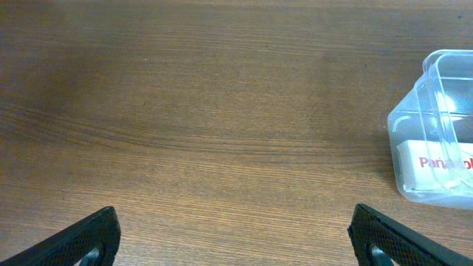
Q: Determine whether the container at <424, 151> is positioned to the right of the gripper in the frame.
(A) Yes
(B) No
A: A
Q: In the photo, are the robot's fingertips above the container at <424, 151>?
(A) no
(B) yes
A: A
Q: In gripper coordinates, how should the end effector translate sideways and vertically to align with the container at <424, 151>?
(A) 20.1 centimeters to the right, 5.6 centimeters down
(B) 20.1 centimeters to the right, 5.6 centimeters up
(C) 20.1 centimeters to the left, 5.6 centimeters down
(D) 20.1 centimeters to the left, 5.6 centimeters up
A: A
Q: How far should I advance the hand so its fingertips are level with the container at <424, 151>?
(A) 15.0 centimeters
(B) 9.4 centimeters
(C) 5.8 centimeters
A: A
